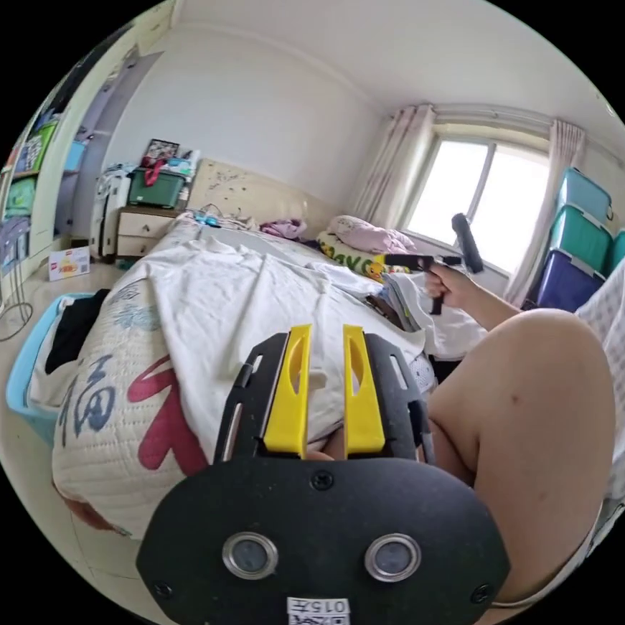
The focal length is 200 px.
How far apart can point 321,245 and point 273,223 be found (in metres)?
0.656

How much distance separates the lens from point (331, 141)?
2.220m

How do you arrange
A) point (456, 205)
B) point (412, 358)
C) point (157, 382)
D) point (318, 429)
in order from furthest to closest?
1. point (456, 205)
2. point (412, 358)
3. point (318, 429)
4. point (157, 382)

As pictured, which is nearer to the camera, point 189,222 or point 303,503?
point 303,503

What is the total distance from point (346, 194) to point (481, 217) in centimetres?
189.3

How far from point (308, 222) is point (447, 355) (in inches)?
99.16

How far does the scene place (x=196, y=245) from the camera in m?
0.651

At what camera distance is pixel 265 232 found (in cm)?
216.5

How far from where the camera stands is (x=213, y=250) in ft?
2.210

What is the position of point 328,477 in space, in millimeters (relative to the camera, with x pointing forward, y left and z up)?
(44, -4, -45)

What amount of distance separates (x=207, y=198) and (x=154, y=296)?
84.74 inches

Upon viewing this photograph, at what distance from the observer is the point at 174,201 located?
157.5cm

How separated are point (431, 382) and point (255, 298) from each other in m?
0.480

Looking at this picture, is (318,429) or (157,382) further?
(318,429)

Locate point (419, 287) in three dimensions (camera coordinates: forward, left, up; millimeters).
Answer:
(678, -392, 96)

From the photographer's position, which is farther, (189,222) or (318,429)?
(189,222)

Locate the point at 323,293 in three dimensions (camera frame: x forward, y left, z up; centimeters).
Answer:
(64.2, -3.4, 5.9)

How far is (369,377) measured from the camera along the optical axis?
0.083 m

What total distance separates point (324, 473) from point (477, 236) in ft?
8.089

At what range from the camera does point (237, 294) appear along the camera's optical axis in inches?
17.25

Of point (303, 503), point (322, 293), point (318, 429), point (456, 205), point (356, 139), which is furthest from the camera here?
point (356, 139)

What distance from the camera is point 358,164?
2546 mm

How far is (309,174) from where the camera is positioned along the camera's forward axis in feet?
7.687
